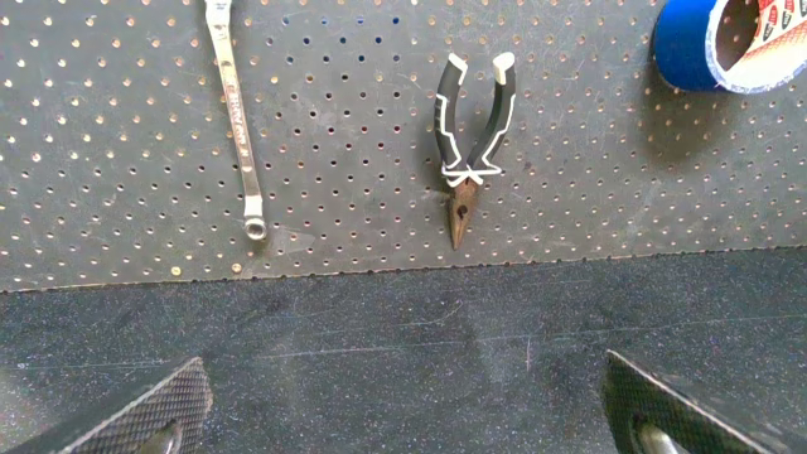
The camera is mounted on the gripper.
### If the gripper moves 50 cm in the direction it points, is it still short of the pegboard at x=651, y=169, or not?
no

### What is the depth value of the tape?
roughly 31.2 cm

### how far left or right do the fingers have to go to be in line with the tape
right by 24.0 cm

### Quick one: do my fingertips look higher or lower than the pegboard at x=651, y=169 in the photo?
lower

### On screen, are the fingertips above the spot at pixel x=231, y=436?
yes

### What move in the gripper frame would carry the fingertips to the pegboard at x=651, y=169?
right by 21.0 cm, down by 4.1 cm and forward by 29.0 cm

